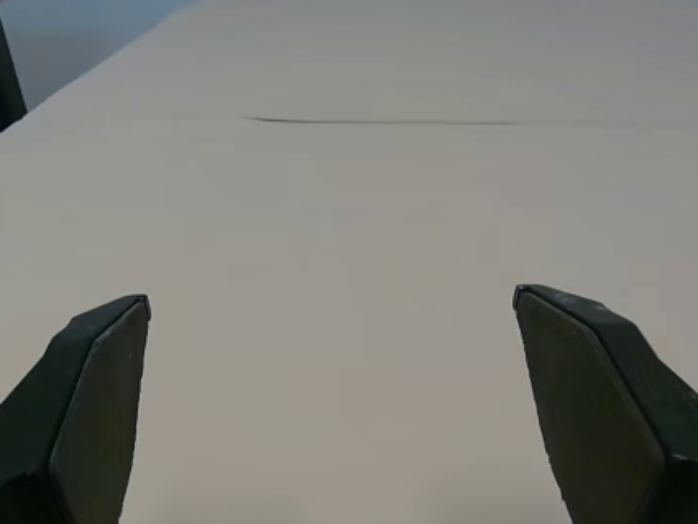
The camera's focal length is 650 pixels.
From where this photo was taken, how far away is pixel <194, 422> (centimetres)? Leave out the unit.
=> 20.8
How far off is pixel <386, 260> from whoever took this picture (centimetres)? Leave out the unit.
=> 29.8
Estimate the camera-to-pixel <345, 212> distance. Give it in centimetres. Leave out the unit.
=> 34.1
